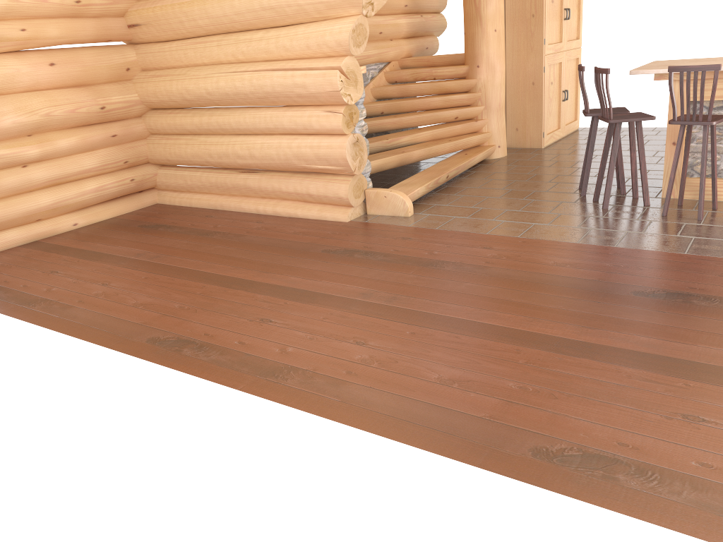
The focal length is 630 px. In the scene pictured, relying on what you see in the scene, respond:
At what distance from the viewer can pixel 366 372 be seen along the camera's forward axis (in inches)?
140

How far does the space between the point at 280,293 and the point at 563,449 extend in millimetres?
2609

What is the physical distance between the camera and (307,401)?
3.31 meters

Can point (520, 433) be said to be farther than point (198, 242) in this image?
No

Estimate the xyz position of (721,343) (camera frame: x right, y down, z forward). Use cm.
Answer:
(201, 40, 349)

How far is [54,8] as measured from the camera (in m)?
6.73

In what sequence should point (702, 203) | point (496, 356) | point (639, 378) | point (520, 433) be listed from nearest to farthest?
point (520, 433) → point (639, 378) → point (496, 356) → point (702, 203)

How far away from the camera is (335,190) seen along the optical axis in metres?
6.50

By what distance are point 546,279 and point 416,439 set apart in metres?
2.12

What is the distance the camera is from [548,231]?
18.4 feet

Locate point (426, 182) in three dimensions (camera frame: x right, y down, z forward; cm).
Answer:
(73, -100, 704)

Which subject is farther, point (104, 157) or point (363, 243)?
point (104, 157)

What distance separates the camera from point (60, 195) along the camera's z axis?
709cm

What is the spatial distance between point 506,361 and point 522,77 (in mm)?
6764

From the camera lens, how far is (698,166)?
607 cm

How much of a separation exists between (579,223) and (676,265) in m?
1.27

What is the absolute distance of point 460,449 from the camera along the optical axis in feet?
9.23

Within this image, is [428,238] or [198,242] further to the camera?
[198,242]

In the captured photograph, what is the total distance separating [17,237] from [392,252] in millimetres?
4204

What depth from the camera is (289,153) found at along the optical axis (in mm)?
6642

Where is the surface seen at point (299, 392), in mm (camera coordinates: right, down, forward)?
(-340, 659, 3408)

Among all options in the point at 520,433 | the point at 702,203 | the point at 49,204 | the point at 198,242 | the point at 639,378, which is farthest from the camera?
the point at 49,204

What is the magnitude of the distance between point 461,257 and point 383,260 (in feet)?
2.13
